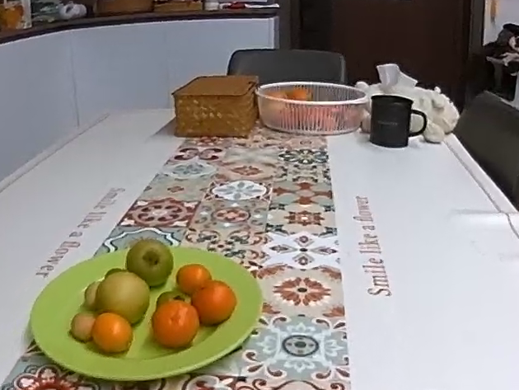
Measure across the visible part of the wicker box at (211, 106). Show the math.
Physical size: about 17.5 cm
Opposite edges: (173, 106), (256, 106)
Size in pixels = 256 - 173 = 83 px
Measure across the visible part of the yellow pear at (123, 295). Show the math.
Physical size: about 5.1 cm
Opposite edges: (96, 286), (149, 304)
Size in pixels = sqrt((149 - 96)^2 + (304 - 286)^2) = 56 px
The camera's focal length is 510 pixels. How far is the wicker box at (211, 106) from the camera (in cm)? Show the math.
Distance from the camera = focal length * physical size / size in pixels = 510 * 17.5 / 83 = 107.5 cm
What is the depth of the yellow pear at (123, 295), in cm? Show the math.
Distance from the camera = focal length * physical size / size in pixels = 510 * 5.1 / 56 = 46.4 cm
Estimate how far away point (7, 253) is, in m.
0.62
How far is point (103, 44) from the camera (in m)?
2.04
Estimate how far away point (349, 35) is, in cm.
229.9
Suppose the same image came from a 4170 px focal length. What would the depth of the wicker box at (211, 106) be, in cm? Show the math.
Distance from the camera = focal length * physical size / size in pixels = 4170 * 17.5 / 83 = 879.2 cm
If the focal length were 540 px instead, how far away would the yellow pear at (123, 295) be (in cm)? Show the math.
Distance from the camera = focal length * physical size / size in pixels = 540 * 5.1 / 56 = 49.2 cm
